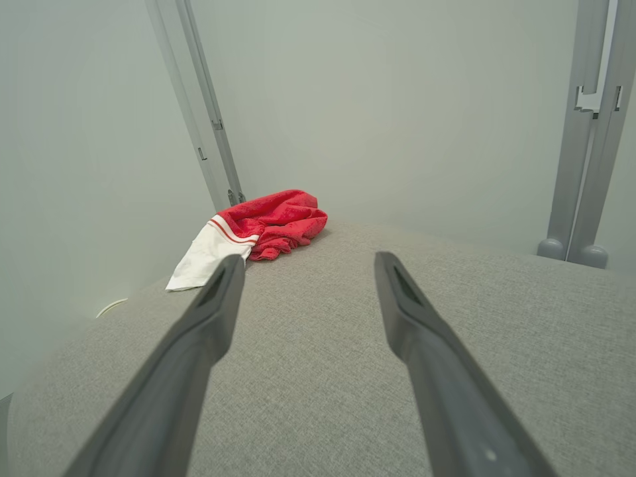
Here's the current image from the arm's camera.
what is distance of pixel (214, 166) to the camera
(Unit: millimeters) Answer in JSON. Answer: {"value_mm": 1163}
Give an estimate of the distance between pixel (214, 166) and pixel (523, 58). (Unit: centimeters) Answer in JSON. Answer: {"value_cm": 94.8}
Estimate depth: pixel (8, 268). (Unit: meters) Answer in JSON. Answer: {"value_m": 0.661}
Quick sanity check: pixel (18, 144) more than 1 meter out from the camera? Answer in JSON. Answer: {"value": false}
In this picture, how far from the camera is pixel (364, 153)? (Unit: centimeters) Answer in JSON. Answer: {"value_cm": 81.5}
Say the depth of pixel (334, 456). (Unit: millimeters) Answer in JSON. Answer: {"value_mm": 213}
